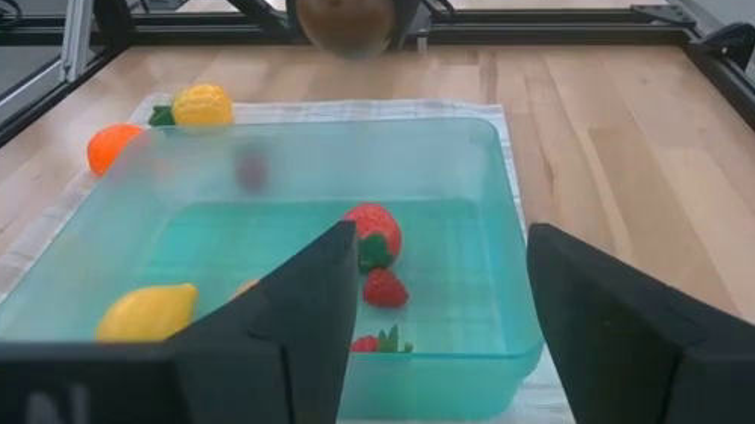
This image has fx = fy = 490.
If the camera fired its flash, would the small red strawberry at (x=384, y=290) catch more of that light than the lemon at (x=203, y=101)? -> yes
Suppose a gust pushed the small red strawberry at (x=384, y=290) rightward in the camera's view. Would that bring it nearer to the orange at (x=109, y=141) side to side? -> no
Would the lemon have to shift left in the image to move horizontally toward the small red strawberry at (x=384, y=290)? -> no
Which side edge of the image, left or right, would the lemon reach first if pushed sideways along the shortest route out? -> left
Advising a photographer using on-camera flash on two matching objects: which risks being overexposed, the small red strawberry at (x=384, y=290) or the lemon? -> the small red strawberry
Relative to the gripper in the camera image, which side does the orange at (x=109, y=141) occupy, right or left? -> left
